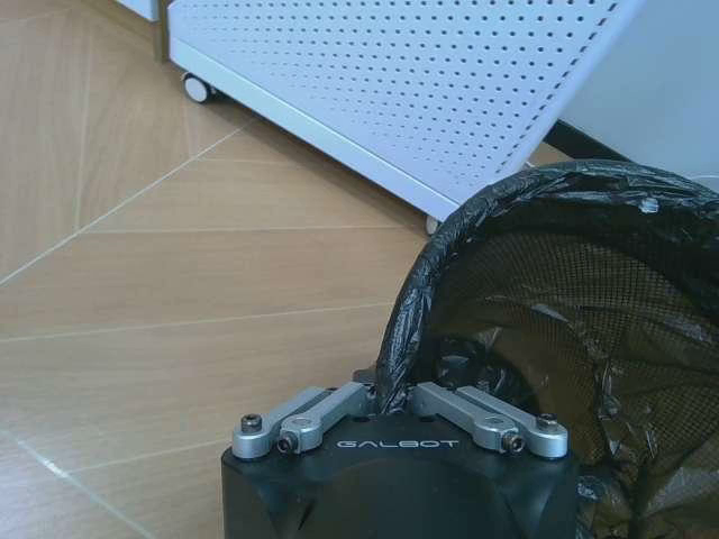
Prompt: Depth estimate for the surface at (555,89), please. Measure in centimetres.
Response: 47 cm or so.

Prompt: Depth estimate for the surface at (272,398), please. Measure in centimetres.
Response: 48 cm or so.

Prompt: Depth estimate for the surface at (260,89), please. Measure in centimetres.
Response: 65 cm or so.

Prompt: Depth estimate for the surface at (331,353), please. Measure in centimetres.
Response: 54 cm or so.

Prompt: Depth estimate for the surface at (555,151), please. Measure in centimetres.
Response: 100 cm or so.

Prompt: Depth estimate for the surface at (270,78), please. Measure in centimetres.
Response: 63 cm or so.

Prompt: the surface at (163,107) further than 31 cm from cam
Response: yes

